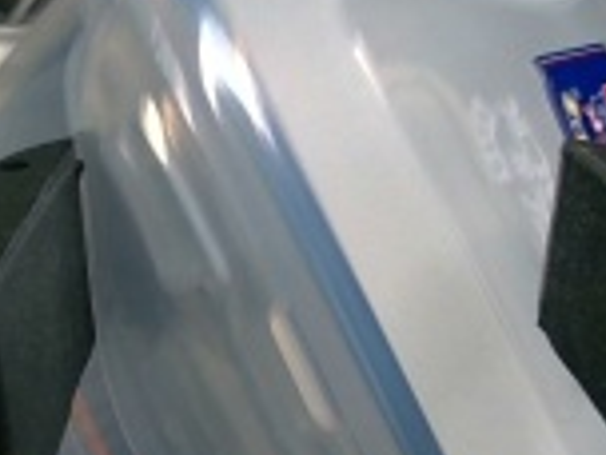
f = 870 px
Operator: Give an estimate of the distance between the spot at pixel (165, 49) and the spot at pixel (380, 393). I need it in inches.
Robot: It comes to 2.2 inches.
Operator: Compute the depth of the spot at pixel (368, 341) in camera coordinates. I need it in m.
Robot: It's 0.115 meters away.
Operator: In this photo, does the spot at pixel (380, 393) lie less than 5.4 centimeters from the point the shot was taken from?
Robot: no
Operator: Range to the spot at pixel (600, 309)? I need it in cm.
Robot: I'd say 10.7 centimeters.
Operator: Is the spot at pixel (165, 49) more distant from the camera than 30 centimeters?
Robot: no
